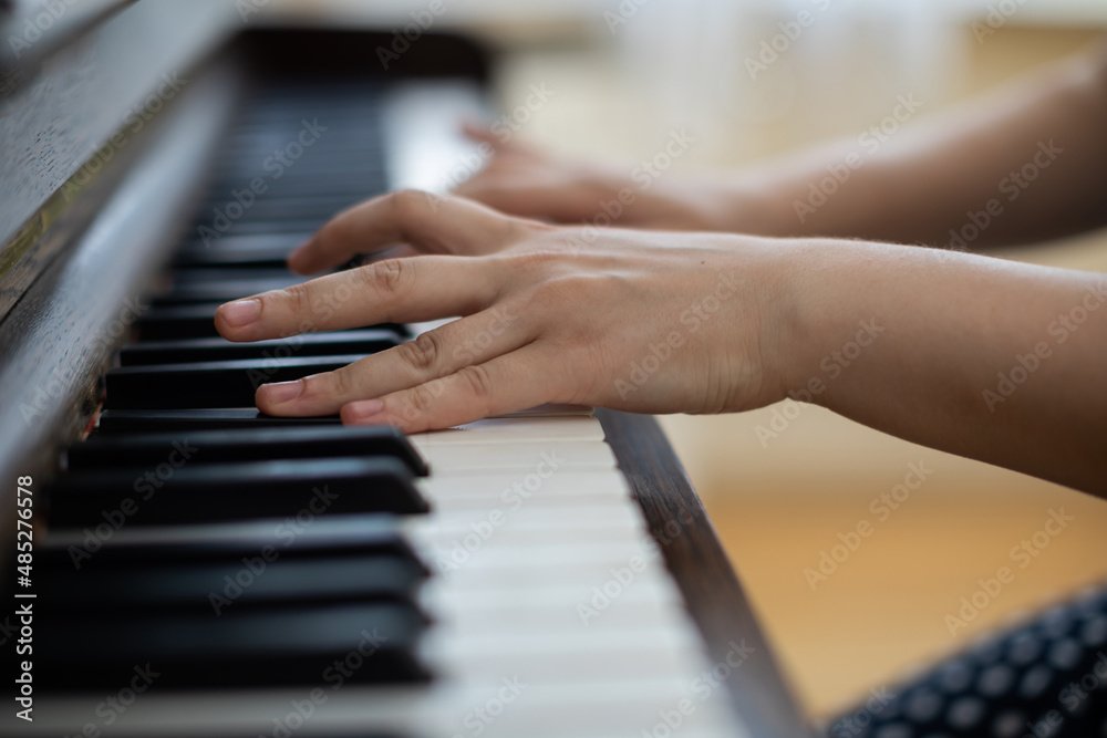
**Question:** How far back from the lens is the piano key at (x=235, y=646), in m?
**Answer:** about 0.370 m

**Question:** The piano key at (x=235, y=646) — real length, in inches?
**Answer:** about 3.7 in

